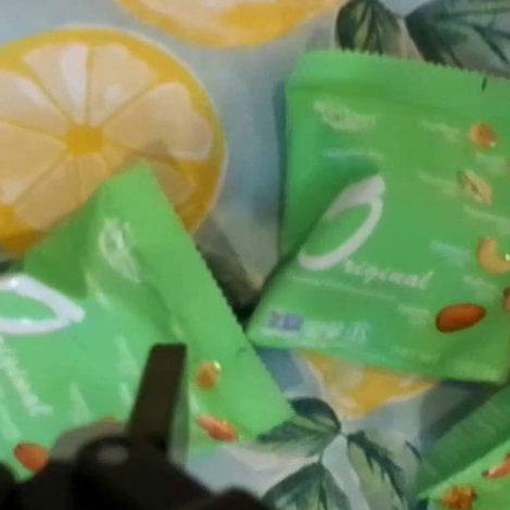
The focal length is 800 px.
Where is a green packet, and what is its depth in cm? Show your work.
Position in the image: (420, 139)
Edge pixels: (384, 365), (433, 66)
Apparent size = sqrt((433 - 384)**2 + (365 - 66)**2) = 303 px
Physical size ~ 9.0 cm
Depth = focal length * physical size / apparent size = 800 * 9.0 / 303 = 23.8 cm
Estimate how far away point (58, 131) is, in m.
0.236
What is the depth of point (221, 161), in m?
0.241
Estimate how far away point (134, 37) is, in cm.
23.2
